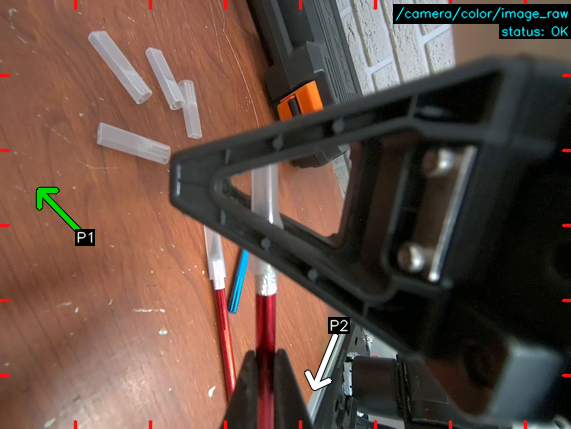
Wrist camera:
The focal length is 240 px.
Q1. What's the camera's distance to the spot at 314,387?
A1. 27.0 cm

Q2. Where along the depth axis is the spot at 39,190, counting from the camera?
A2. 10.6 cm

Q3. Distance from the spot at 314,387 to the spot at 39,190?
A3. 29.4 cm

